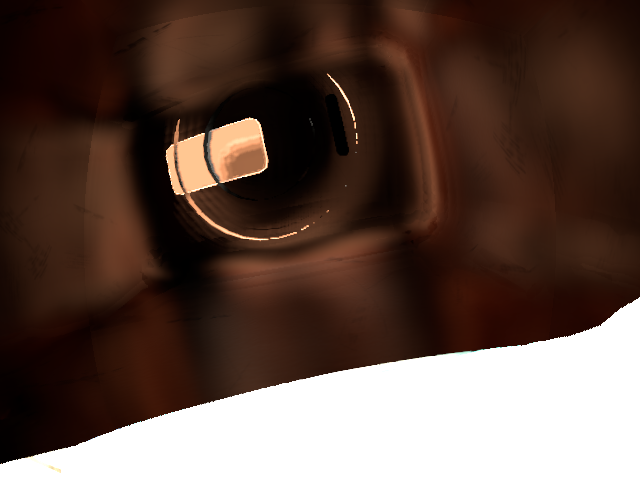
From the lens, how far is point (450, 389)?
0.052 m

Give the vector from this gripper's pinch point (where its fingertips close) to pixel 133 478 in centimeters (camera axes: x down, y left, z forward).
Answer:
(162.0, 125.3, 112.6)

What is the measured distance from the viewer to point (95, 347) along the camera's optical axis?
0.098 ft

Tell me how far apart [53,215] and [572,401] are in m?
0.905

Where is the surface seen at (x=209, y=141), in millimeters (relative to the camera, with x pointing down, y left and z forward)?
(-22, 24, 60)

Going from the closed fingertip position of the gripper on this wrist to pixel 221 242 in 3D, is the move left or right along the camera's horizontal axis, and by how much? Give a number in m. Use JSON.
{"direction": "left", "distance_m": 0.023}

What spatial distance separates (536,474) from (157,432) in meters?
1.300

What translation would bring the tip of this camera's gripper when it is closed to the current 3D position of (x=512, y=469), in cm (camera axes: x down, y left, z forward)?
(103.1, -84.8, 69.7)

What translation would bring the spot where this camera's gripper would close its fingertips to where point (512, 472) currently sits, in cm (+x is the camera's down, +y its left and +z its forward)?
(104.1, -84.5, 68.6)

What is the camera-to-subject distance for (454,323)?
0.070 ft

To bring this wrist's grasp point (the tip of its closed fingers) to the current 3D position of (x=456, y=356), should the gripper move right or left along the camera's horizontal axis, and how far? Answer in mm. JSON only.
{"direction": "right", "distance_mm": 30}

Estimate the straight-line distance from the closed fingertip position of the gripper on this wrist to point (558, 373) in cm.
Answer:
83.8

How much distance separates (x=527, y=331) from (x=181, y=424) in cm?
7.4

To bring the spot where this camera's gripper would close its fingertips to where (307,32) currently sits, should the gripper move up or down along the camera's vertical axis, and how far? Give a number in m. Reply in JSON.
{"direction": "up", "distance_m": 0.016}

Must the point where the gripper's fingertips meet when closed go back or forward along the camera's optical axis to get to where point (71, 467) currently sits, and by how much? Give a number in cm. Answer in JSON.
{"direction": "forward", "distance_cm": 120.8}

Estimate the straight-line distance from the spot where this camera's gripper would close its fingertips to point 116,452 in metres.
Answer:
2.081

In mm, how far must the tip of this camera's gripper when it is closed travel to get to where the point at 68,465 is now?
3143

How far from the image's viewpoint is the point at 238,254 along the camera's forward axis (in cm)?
6.3

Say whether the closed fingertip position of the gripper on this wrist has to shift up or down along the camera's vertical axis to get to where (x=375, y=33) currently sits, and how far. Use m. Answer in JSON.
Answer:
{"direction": "up", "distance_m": 0.019}

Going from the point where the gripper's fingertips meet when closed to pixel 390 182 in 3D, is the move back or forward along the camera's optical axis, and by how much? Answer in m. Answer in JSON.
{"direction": "back", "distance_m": 0.099}
